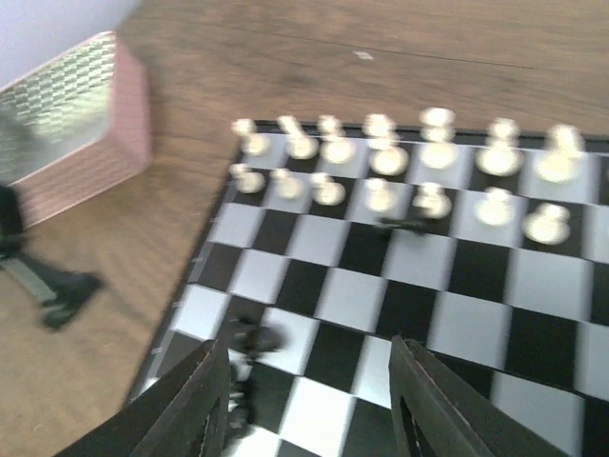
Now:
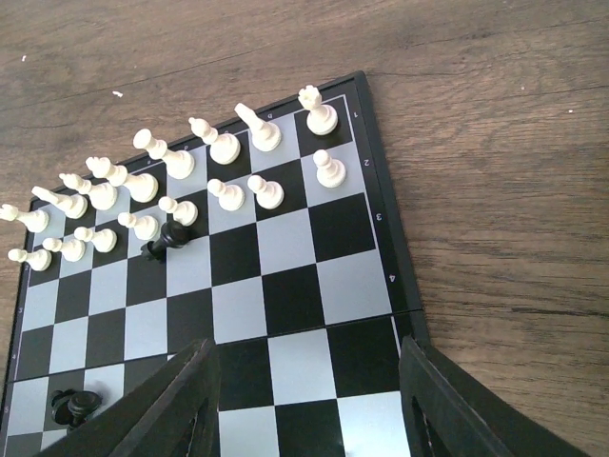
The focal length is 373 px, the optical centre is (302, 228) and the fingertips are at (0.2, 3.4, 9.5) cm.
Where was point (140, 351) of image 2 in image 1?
[338, 317]
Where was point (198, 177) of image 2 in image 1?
[453, 174]
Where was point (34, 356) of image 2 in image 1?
[219, 269]
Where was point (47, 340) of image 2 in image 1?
[232, 260]
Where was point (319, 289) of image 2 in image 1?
[578, 350]
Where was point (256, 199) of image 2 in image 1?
[523, 225]
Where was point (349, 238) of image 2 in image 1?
out of view
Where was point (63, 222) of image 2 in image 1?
[279, 155]
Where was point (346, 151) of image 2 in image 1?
out of view
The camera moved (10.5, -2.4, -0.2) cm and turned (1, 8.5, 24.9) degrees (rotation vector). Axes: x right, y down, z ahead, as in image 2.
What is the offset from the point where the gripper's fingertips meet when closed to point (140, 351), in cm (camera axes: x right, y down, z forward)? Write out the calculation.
Same point in image 1: (338, 317)
Lens distortion: small
Corrected for the turn = (338, 317) rotated by (-1, -8.5, -24.9) degrees = (320, 311)
Shift in x = 320 - 140 = 180 px
Pixels from centre = 320 - 302 = 18 px
Depth = (focal length · move right - pixels from centre · move ahead) / shift = (373 · 10.5 - 18 · (-0.2)) / 180 = (3916.5 - (-3.6)) / 180 = 3920.1 / 180 = 21.8 cm
Right of the camera = (x - centre x) · depth / focal length = (140 - 302) · 21.8 / 373 = -9.5 cm
Down from the camera = (y - centre y) · depth / focal length = (351 - 228) · 21.8 / 373 = 7.2 cm
Offset = (right, down, depth) - fingertips = (-9.5, 7.2, 21.8) - (0.2, 3.4, 9.5) = (-9.7, 3.8, 12.3) cm
Between the fingers? no
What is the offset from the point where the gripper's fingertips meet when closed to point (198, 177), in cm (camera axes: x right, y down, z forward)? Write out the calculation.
Same point in image 1: (453, 174)
Lens distortion: small
Corrected for the turn = (453, 174) rotated by (-1, -8.5, -24.9) degrees = (360, 138)
Shift in x = 360 - 198 = 162 px
Pixels from centre = 360 - 302 = 58 px
Depth = (focal length · move right - pixels from centre · move ahead) / shift = (373 · 10.5 - 58 · (-0.2)) / 162 = (3916.5 - (-11.6)) / 162 = 3928.1 / 162 = 24.2 cm
Right of the camera = (x - centre x) · depth / focal length = (198 - 302) · 24.2 / 373 = -6.7 cm
Down from the camera = (y - centre y) · depth / focal length = (177 - 228) · 24.2 / 373 = -3.3 cm
Offset = (right, down, depth) - fingertips = (-6.7, -3.3, 24.2) - (0.2, 3.4, 9.5) = (-6.9, -6.7, 14.7) cm
Between the fingers? no
